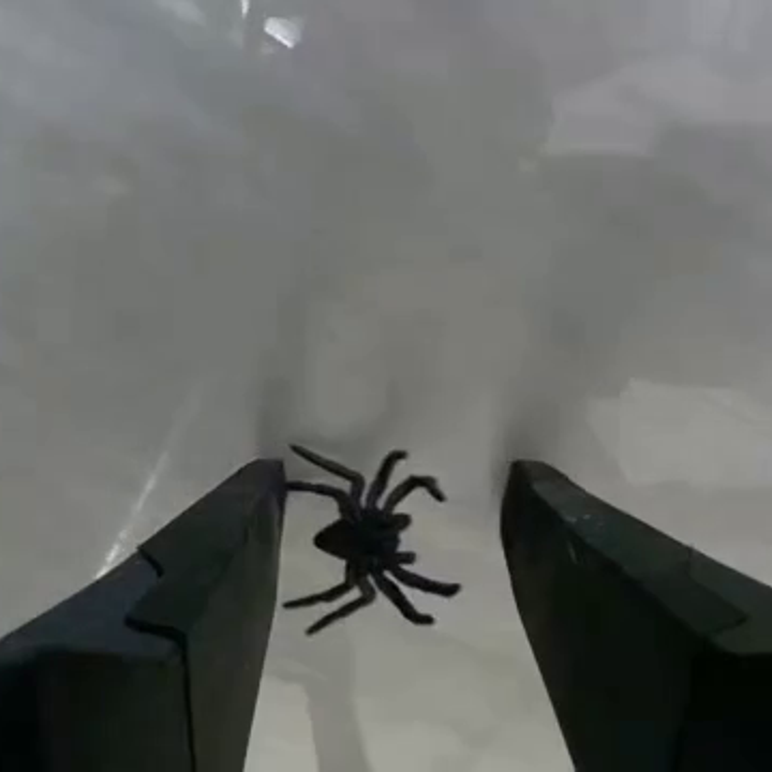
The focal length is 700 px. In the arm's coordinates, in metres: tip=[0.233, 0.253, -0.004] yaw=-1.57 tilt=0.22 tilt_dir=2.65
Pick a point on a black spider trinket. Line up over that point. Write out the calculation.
Black spider trinket: at (365, 539)
Where the gripper would land: (406, 496)
Offset right in the picture ≈ -0.006 m
Offset up in the picture ≈ -0.008 m
Picture right, in the arm's axes = (cos(yaw), sin(yaw)) = (cos(-1.57), sin(-1.57)) = (0.001, -1.000)
Picture up, in the arm's axes = (-sin(yaw), cos(yaw)) = (1.000, 0.001)
Move = offset right × picture right + offset up × picture up = -0.006 × (0.001, -1.000) + (-0.008) × (1.000, 0.001) = (-0.008, 0.006) m
New position = tip + move = (0.233, 0.253) + (-0.008, 0.006) = (0.225, 0.259) m
Length of the move = √((-0.008)² + 0.006²) = 0.010 m
Already lined up (within 0.02 m)? 0.010 < 0.02, so yes
